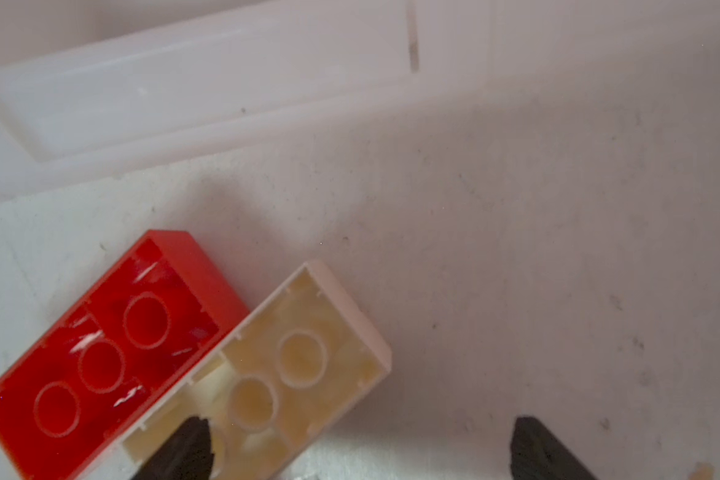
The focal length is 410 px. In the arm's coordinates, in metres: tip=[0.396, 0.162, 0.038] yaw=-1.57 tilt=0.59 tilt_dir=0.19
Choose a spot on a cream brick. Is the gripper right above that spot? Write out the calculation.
Cream brick: pixel (293, 368)
Where the gripper would land: (361, 401)
Gap right in the picture ~ -0.015 m
Gap up in the picture ~ 0.014 m
Picture right, in the arm's axes = (cos(yaw), sin(yaw)) = (cos(-1.57), sin(-1.57)) = (0.001, -1.000)
Picture up, in the arm's axes = (-sin(yaw), cos(yaw)) = (1.000, 0.001)
Move = gap right * picture right + gap up * picture up = -0.015 * (0.001, -1.000) + 0.014 * (1.000, 0.001) = (0.014, 0.015) m
Goal = tip + move = (0.396, 0.162) + (0.014, 0.015) = (0.410, 0.177) m
Length of the move = sqrt(0.014**2 + 0.015**2) = 0.021 m
Lined up (within 0.02 m)? 0.021 >= 0.02, so no
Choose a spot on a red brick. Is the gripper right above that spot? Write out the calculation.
Red brick: pixel (101, 368)
Where the gripper would land: (361, 401)
Gap right in the picture ~ -0.066 m
Gap up in the picture ~ 0.013 m
Picture right, in the arm's axes = (cos(yaw), sin(yaw)) = (cos(-1.57), sin(-1.57)) = (0.001, -1.000)
Picture up, in the arm's axes = (-sin(yaw), cos(yaw)) = (1.000, 0.001)
Move = gap right * picture right + gap up * picture up = -0.066 * (0.001, -1.000) + 0.013 * (1.000, 0.001) = (0.013, 0.066) m
Goal = tip + move = (0.396, 0.162) + (0.013, 0.066) = (0.409, 0.228) m
Length of the move = sqrt(0.013**2 + 0.066**2) = 0.067 m
Lined up (within 0.02 m)? 0.067 >= 0.02, so no
